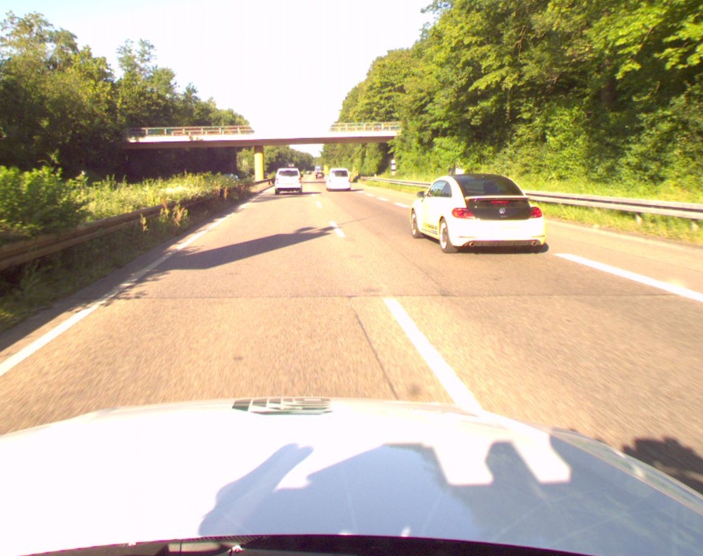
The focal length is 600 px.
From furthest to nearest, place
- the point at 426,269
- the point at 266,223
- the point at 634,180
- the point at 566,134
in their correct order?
the point at 566,134 > the point at 634,180 > the point at 266,223 > the point at 426,269

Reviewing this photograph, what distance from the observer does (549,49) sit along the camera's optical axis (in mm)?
26093

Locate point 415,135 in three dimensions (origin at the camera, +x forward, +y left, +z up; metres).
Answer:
(51.86, -5.36, 12.27)

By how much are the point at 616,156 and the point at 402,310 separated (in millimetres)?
18299

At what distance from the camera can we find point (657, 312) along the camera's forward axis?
23.1 feet

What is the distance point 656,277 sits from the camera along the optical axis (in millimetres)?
9080

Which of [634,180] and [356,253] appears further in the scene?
[634,180]

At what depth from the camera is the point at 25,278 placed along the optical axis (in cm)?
698

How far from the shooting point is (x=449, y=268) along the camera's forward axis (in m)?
9.57

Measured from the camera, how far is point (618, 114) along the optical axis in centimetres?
2313

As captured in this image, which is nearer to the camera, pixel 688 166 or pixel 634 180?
pixel 688 166

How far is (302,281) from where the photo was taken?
8.40 meters

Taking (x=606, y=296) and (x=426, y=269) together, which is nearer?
(x=606, y=296)

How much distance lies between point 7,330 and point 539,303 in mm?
5679

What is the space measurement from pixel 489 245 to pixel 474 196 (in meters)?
0.85

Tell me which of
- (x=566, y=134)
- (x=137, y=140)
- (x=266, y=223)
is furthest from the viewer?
(x=137, y=140)

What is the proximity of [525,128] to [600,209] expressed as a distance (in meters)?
14.9

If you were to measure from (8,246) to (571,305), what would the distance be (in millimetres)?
6467

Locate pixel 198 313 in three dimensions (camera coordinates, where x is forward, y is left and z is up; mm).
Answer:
(6505, 1689, -375)

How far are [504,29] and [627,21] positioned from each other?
9782mm

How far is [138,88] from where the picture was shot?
7105 cm

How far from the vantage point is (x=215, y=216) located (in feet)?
65.3

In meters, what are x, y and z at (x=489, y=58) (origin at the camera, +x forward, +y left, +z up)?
(27.39, -6.27, 9.99)
